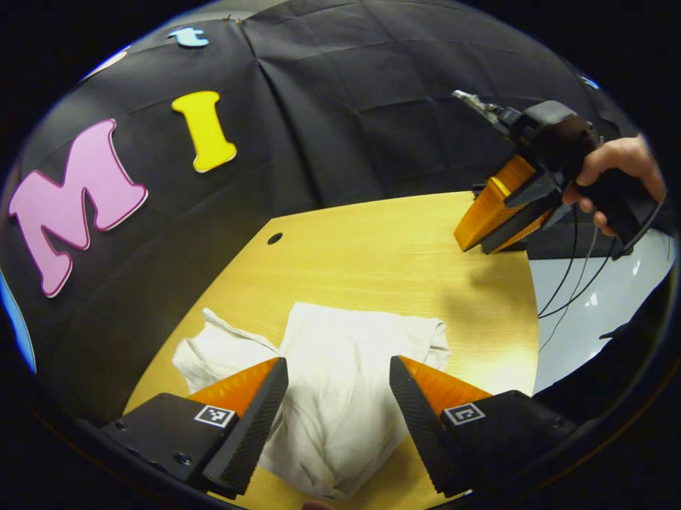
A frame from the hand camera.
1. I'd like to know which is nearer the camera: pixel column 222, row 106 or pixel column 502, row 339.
pixel column 502, row 339
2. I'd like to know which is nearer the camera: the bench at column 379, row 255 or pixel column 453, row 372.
pixel column 453, row 372
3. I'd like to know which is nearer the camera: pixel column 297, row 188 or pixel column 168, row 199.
pixel column 168, row 199
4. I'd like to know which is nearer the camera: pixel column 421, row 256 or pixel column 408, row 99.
pixel column 421, row 256
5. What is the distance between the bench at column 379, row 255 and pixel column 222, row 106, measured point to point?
approx. 65.6 centimeters
